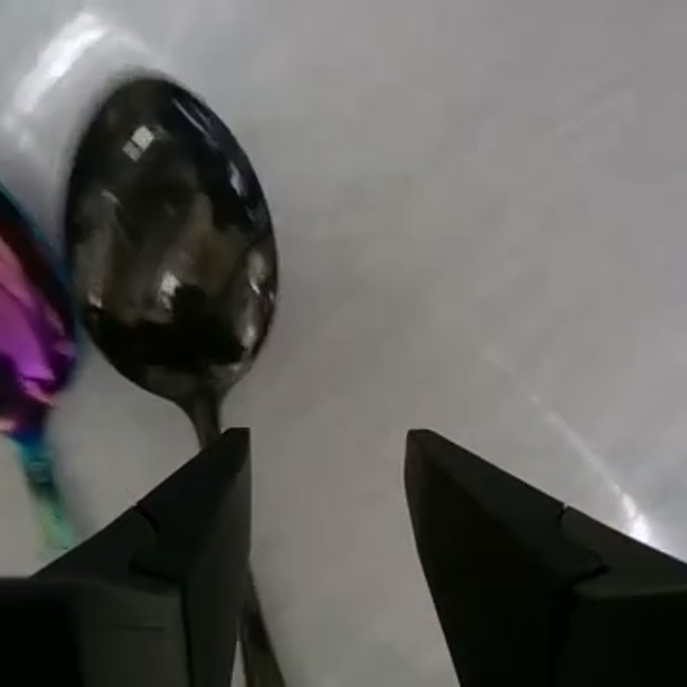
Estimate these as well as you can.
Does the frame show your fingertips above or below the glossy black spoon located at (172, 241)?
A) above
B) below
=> B
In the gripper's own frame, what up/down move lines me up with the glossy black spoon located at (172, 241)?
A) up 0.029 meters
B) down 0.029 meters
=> A
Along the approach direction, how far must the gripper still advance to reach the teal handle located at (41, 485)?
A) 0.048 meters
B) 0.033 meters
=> A
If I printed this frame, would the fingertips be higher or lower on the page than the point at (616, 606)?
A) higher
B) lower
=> A
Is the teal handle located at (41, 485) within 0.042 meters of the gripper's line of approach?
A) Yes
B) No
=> B
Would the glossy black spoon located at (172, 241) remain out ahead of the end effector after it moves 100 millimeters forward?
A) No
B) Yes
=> A
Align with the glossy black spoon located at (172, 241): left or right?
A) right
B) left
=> B
